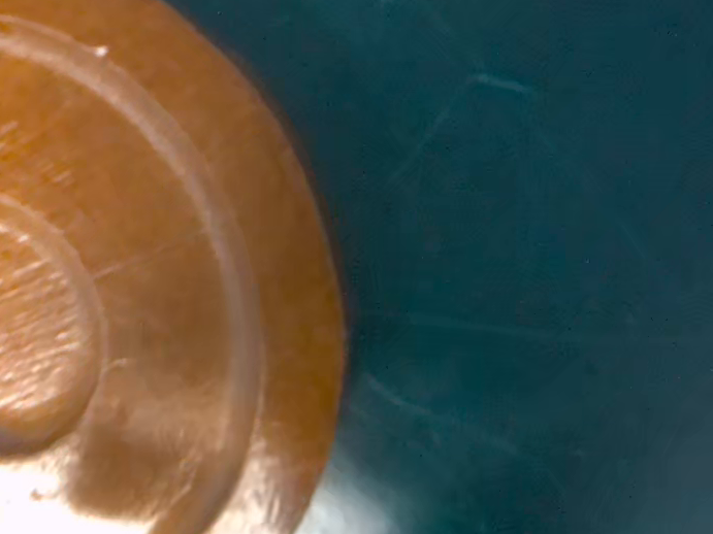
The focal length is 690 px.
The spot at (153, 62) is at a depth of 9 cm.
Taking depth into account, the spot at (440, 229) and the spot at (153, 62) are 4 cm apart.
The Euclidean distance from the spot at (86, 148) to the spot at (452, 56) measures 5 cm.
